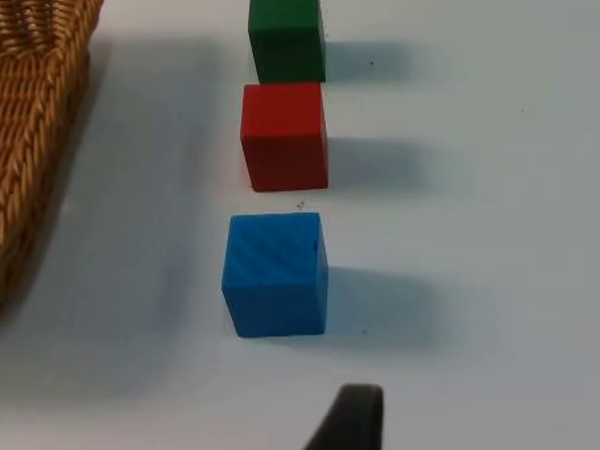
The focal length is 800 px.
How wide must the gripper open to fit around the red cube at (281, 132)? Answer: Roughly 0.051 m.
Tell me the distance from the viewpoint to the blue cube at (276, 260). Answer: Roughly 0.423 m.
